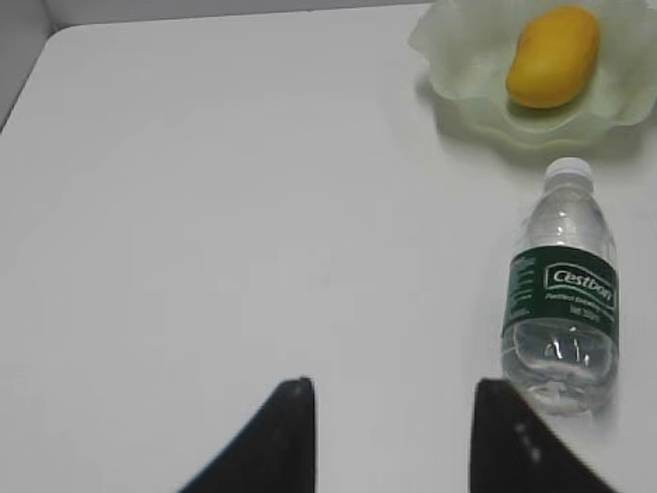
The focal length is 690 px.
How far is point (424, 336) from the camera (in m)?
0.43
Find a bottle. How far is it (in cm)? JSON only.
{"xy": [562, 315], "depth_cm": 34.9}
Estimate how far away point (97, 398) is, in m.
0.41
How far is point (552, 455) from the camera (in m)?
0.09
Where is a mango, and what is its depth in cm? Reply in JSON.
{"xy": [552, 66], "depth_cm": 54.0}
